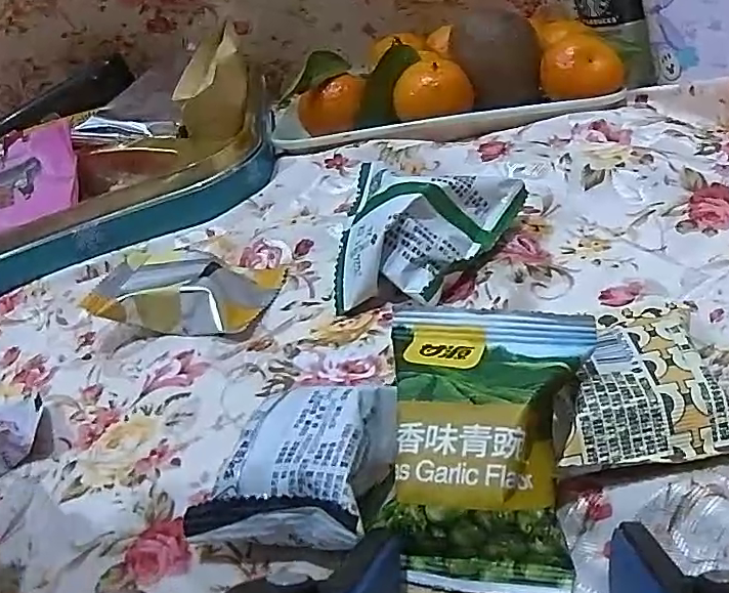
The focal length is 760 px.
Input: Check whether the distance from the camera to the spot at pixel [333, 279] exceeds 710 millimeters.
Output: no
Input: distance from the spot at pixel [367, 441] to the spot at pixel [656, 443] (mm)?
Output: About 68 millimeters, straight-line.
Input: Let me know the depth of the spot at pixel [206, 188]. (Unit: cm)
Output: Approximately 36.0 centimeters.
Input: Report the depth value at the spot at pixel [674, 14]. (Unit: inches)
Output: The depth is 14.0 inches.
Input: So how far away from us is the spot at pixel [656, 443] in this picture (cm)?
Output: I'd estimate 16.3 centimeters.
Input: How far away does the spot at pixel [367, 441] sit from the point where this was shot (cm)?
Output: 18.0 centimeters from the camera.
